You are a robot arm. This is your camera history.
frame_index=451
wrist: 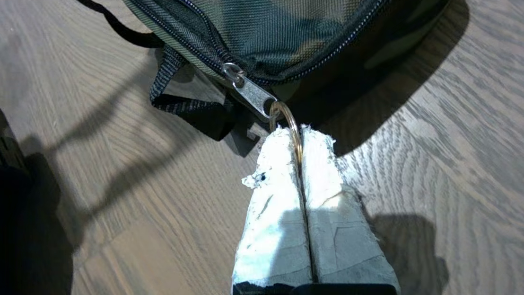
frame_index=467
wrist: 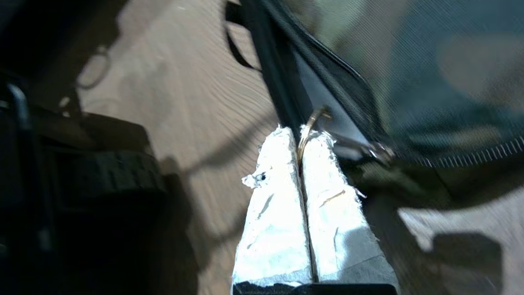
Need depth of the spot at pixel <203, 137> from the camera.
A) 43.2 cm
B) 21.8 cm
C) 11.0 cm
A) 43.2 cm
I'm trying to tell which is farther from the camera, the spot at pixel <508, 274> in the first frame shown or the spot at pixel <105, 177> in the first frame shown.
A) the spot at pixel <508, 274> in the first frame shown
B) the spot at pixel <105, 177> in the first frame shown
B) the spot at pixel <105, 177> in the first frame shown
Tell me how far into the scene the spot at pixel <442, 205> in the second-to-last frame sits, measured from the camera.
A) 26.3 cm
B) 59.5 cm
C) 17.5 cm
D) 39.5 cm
A) 26.3 cm
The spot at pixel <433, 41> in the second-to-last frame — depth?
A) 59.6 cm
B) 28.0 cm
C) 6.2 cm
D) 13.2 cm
B) 28.0 cm
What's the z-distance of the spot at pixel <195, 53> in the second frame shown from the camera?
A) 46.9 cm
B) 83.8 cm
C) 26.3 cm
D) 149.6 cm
A) 46.9 cm
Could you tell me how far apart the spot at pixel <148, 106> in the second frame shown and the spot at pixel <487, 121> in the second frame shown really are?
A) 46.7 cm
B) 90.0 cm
A) 46.7 cm
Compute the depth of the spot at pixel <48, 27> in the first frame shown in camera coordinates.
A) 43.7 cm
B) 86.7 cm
A) 43.7 cm
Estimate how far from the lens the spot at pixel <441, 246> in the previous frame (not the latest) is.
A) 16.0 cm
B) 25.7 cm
B) 25.7 cm
